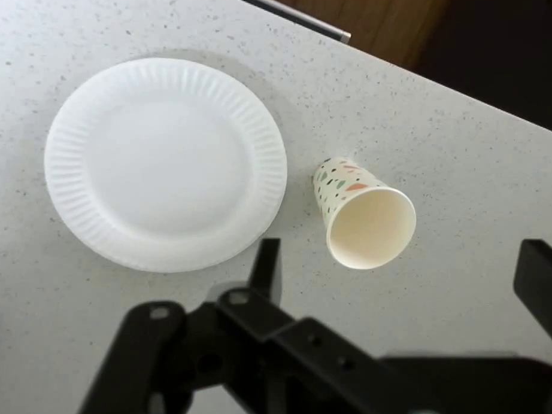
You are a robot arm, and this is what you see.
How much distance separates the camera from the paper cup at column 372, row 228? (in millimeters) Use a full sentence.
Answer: Seen from the camera, the paper cup at column 372, row 228 lies at a depth of 426 millimeters.
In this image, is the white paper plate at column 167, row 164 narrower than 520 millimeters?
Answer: yes
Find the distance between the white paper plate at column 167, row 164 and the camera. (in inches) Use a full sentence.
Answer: The white paper plate at column 167, row 164 lies at roughly 16.6 inches from the camera.
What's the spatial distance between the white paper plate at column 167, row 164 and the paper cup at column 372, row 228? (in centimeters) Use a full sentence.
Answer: The white paper plate at column 167, row 164 and the paper cup at column 372, row 228 are 20.7 centimeters apart.
